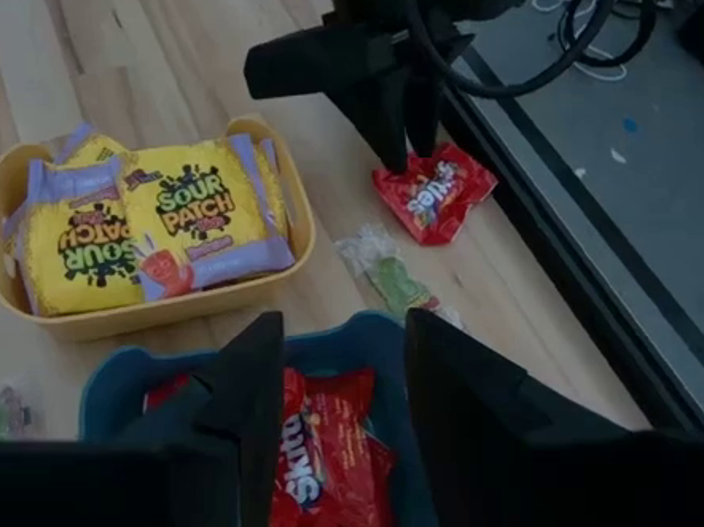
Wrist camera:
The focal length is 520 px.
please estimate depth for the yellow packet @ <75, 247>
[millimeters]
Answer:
246 mm
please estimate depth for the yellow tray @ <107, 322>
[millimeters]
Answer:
245 mm
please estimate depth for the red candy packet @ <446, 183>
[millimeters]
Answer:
351 mm
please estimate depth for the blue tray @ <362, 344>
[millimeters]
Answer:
263 mm
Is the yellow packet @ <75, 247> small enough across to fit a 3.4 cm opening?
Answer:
No
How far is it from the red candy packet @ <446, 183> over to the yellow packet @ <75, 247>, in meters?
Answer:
0.237 m
